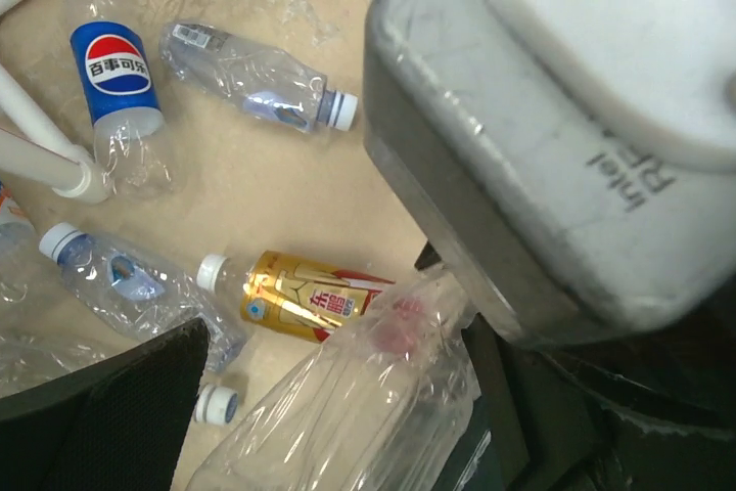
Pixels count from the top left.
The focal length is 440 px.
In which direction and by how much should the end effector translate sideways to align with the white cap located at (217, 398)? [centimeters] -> 11.6 cm to the left, approximately.
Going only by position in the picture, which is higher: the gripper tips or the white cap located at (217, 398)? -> The gripper tips are higher in the picture.
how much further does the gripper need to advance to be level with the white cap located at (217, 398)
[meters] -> About 0.067 m along the axis.
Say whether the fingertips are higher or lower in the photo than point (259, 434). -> In the photo, the fingertips appear higher than point (259, 434).
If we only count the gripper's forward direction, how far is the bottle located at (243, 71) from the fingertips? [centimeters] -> About 28.5 cm along the axis.
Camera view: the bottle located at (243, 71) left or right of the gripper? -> Left for the bottle located at (243, 71).
